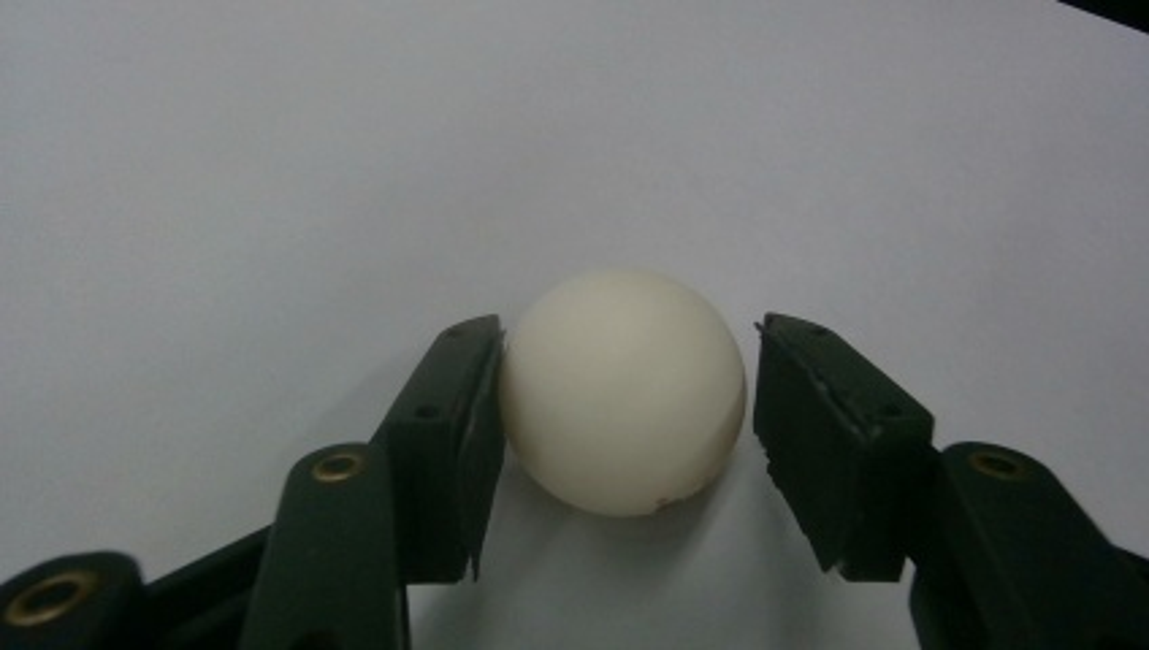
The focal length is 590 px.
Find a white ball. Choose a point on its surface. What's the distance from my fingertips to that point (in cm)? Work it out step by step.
Where the fingertips would meet: at (625, 364), depth ≈ 11.4 cm
White ball: at (624, 391), depth ≈ 7.1 cm
Ahead = object depth − fingertip depth = 7.1 − 11.4 = -4.3 cm
Right of the fingertips ≈ -0.4 cm
Down from the fingertips ≈ 0.0 cm
Distance = √(ahead² + right² + down²) = √((-4.3)² + (-0.4)² + 0.0²) = 4.3 cm
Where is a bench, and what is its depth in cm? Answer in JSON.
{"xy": [272, 163], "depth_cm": 14.8}
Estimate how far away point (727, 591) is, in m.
0.10
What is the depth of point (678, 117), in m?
0.17
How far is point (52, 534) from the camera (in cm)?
9.6
